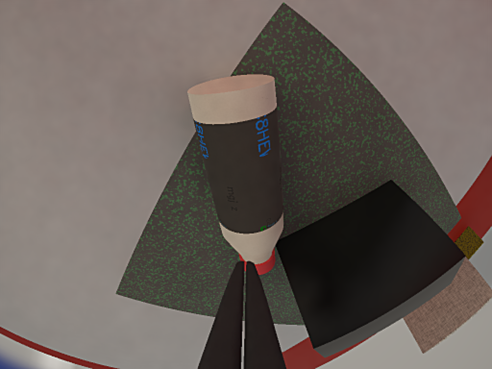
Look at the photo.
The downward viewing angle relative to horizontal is 55 deg.
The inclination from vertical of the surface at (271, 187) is 58 deg.
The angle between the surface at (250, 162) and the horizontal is 4 deg.
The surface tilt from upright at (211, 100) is 59 deg.
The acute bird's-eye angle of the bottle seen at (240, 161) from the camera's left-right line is 83 deg.
